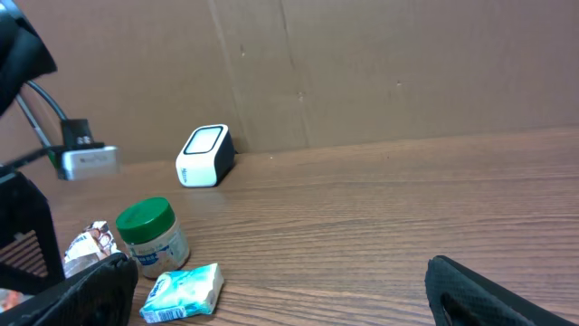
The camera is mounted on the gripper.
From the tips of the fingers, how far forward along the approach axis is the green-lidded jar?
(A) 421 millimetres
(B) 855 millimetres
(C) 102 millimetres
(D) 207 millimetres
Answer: D
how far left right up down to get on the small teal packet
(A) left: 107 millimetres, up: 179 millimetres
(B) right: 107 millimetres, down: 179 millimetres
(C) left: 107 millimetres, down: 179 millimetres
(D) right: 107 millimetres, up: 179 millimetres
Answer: C
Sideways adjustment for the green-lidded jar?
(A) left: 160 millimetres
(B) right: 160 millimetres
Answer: A
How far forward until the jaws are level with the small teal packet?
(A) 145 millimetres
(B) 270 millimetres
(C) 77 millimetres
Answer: A
